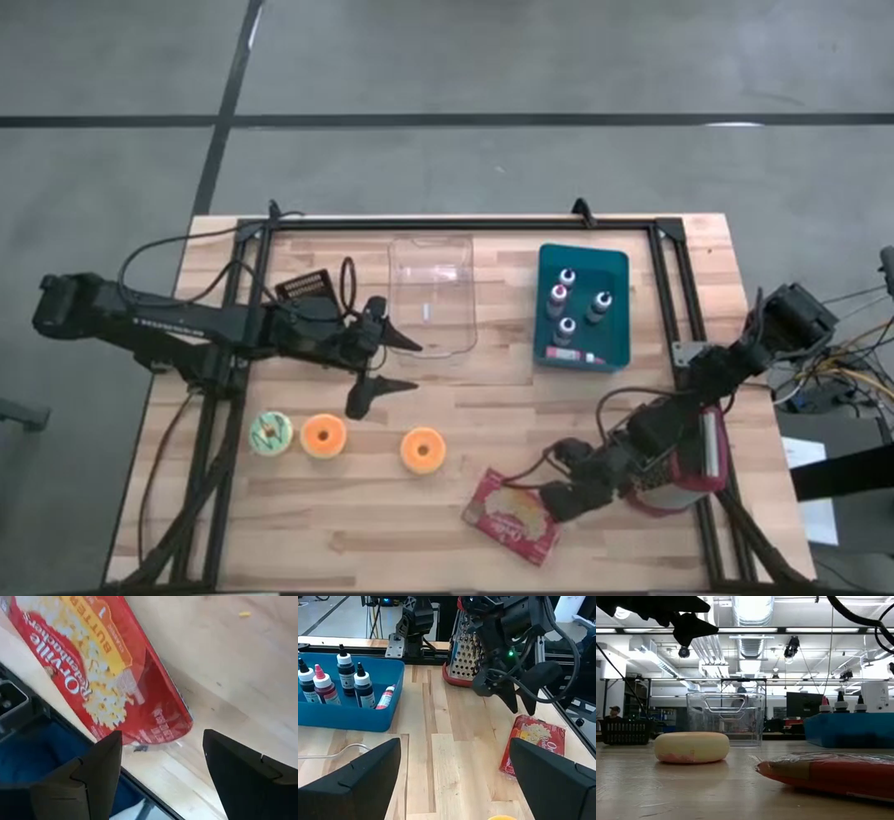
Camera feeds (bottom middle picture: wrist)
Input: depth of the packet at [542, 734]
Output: 406 mm
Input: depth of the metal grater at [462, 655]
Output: 498 mm
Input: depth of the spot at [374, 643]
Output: 672 mm
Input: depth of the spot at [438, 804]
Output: 298 mm
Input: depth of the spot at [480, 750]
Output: 386 mm
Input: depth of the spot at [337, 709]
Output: 346 mm
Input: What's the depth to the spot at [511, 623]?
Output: 338 mm
